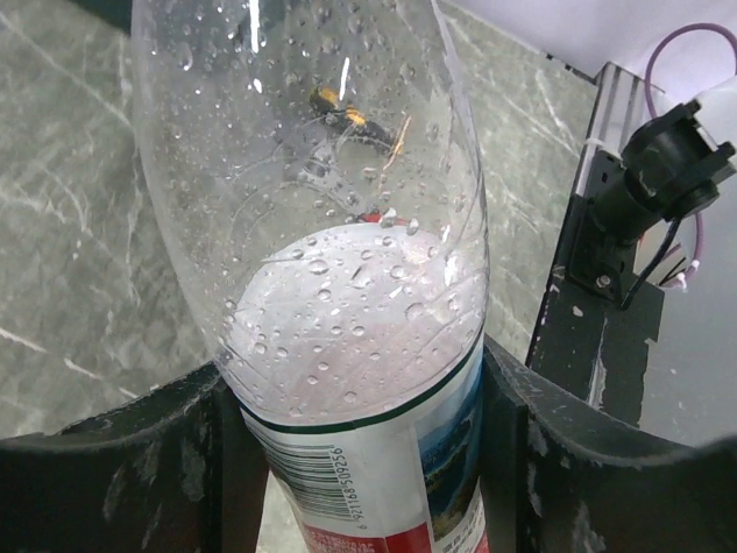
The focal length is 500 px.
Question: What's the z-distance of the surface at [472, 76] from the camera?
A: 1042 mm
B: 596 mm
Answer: B

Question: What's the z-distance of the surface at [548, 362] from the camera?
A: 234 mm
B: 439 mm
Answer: B

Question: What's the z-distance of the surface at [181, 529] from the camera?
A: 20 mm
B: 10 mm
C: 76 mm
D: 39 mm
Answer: C

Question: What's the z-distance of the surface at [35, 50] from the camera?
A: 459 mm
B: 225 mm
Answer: A

